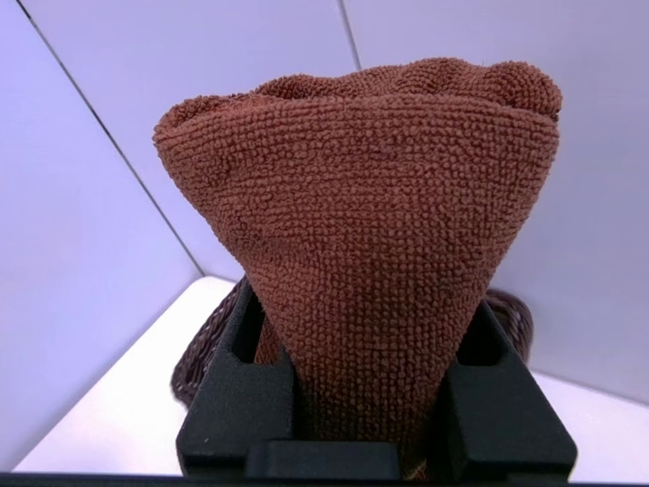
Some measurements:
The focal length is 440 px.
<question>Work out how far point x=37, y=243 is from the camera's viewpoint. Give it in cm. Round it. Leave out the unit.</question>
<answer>52</answer>
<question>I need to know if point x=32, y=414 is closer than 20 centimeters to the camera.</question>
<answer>No.</answer>
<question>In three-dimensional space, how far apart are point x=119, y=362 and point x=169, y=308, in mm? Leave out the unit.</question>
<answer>105</answer>
